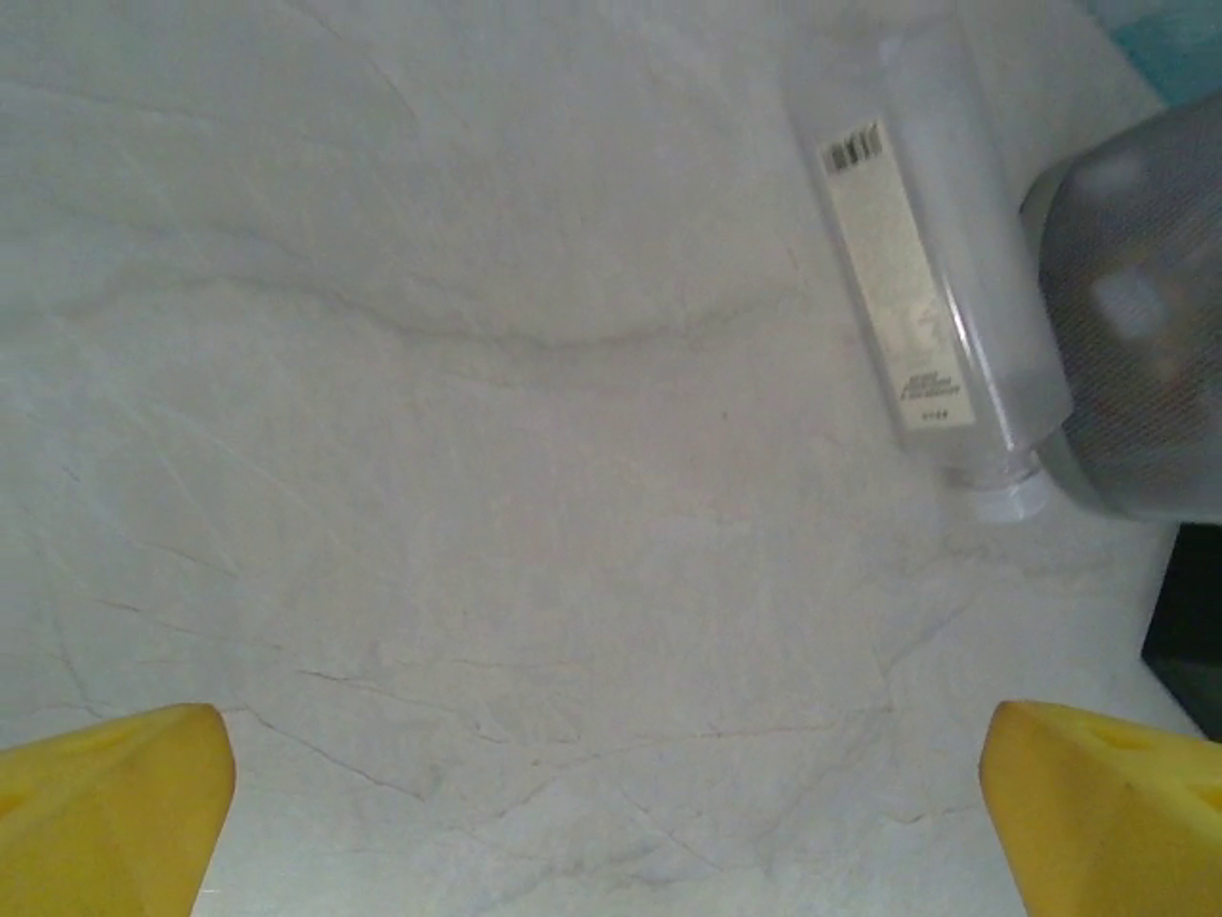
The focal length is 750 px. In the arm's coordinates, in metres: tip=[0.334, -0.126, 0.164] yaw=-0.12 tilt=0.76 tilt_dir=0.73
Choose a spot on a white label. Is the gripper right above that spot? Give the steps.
White label: at (892, 277)
Spot straight below the gripper: (337, 624)
Gap right in the image ~ 0.205 m
Gap up in the image ~ 0.126 m
Image right, in the arm's axes = (cos(yaw), sin(yaw)) = (cos(-0.12), sin(-0.12)) = (0.993, -0.120)
Image up, in the arm's axes = (-sin(yaw), cos(yaw)) = (0.120, 0.993)
Move = gap right * image right + gap up * image up = 0.205 * (0.993, -0.120) + 0.126 * (0.120, 0.993) = (0.219, 0.101) m
Target = tip + move = (0.334, -0.126) + (0.219, 0.101) = (0.553, -0.025) m
Distance to move = sqrt(0.219**2 + 0.101**2) = 0.241 m
Lined up (within 0.02 m)? 0.241 >= 0.02, so no
